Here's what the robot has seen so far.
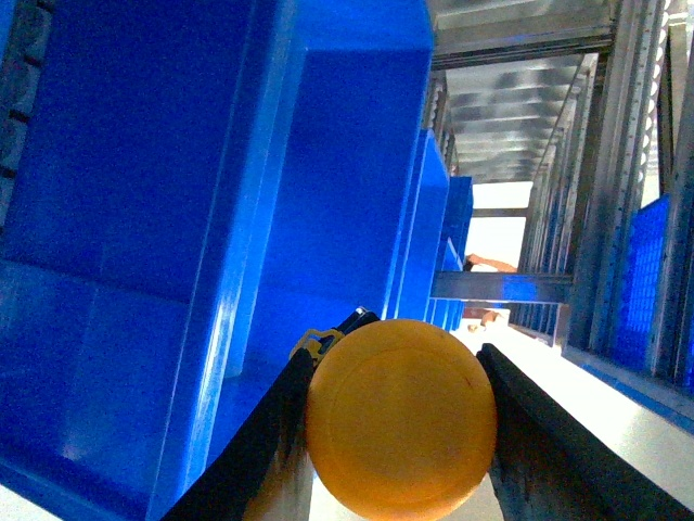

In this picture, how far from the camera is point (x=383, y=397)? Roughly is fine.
82 millimeters

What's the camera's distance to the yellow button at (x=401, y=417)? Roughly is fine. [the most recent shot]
81 millimeters

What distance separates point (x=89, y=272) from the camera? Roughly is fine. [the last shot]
223 millimeters

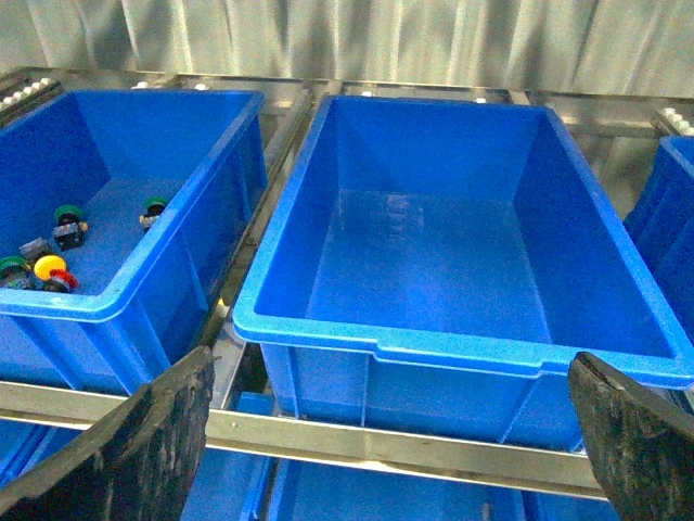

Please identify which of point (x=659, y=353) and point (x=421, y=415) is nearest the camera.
Point (x=659, y=353)

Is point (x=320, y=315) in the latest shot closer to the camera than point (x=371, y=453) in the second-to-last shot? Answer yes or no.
No

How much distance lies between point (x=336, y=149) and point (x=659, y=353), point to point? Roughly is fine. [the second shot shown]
563 millimeters

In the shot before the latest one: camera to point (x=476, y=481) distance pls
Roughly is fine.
80 millimeters

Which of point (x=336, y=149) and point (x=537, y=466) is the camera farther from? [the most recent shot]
Point (x=336, y=149)

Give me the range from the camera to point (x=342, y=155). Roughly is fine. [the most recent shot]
760 millimeters

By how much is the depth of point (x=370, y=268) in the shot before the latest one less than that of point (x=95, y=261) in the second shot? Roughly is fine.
112 millimeters

